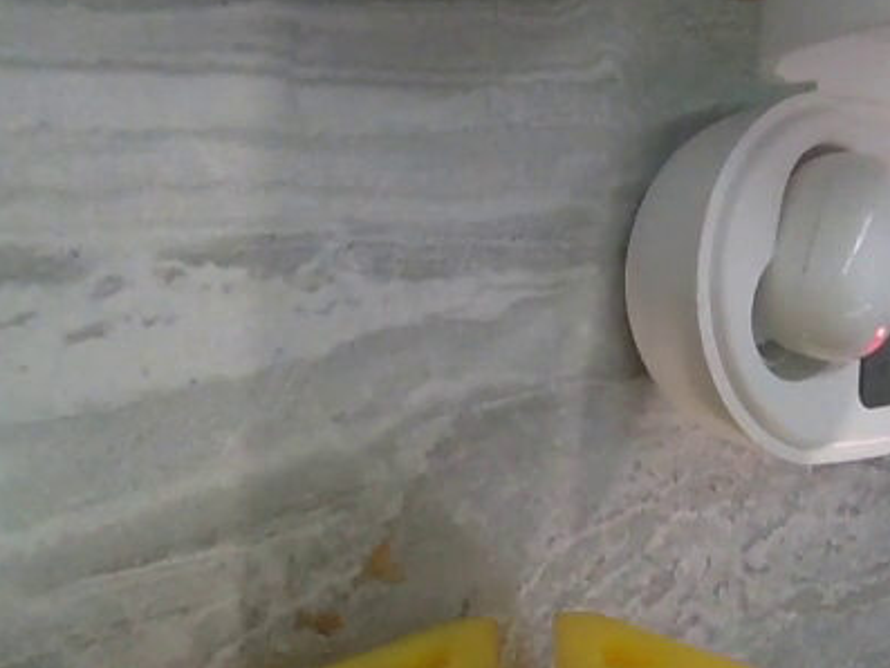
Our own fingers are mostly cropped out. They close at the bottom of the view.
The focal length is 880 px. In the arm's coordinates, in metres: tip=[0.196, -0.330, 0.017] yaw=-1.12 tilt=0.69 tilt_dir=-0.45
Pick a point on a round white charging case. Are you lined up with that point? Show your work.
Round white charging case: at (678, 272)
Going straight down, the gripper lands at: (505, 652)
Error right in the picture: about 0.012 m
Error up in the picture: about 0.041 m
Picture right, in the arm's axes = (cos(yaw), sin(yaw)) = (cos(-1.12), sin(-1.12)) = (0.436, -0.900)
Picture up, in the arm's axes = (-sin(yaw), cos(yaw)) = (0.900, 0.436)
Move = error right * picture right + error up * picture up = 0.012 * (0.436, -0.900) + 0.041 * (0.900, 0.436) = (0.042, 0.007) m
New position = tip + move = (0.196, -0.330) + (0.042, 0.007) = (0.238, -0.323) m
Distance to move = sqrt(0.042^2 + 0.007^2) = 0.043 m
Lined up (within 0.02 m)? 0.043 >= 0.02, so no
